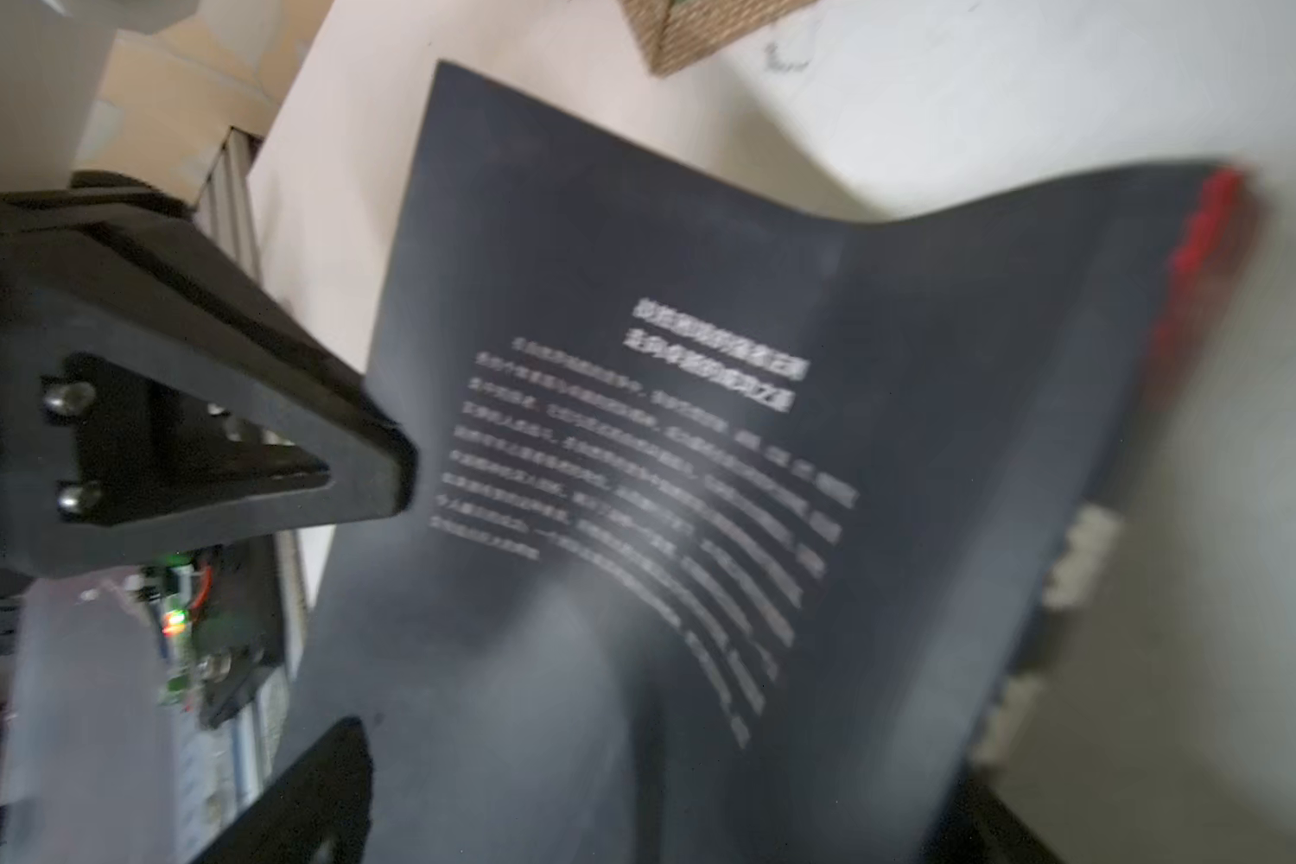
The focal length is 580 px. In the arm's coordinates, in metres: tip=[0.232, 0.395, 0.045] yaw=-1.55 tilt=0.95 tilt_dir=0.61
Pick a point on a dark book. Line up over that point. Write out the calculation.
Dark book: pixel (770, 430)
Where the gripper would land: (731, 716)
Gap right in the image ≈ 0.024 m
Gap up in the image ≈ 0.051 m
Image right, in the arm's axes = (cos(yaw), sin(yaw)) = (cos(-1.55), sin(-1.55)) = (0.021, -1.000)
Image up, in the arm's axes = (-sin(yaw), cos(yaw)) = (1.000, 0.021)
Move = gap right × image right + gap up × image up = 0.024 × (0.021, -1.000) + 0.051 × (1.000, 0.021) = (0.052, -0.023) m
Target = tip + move = (0.232, 0.395) + (0.052, -0.023) = (0.284, 0.372) m
Distance to move = √(0.052² + (-0.023)²) = 0.057 m
Lined up before moving (within 0.02 m)? 0.057 ≥ 0.02, so no
